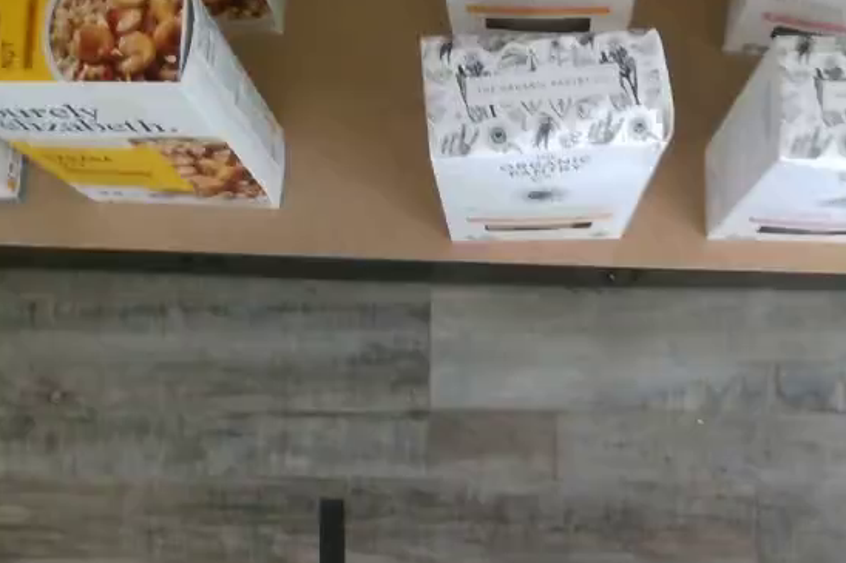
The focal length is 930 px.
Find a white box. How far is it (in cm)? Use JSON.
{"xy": [545, 134], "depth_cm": 47.0}
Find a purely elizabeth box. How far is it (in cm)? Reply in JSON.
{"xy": [136, 97], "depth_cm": 47.0}
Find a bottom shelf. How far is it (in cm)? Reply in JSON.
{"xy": [349, 227], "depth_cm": 65.3}
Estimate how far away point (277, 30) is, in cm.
66.4
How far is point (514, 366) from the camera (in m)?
0.714
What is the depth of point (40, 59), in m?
0.457
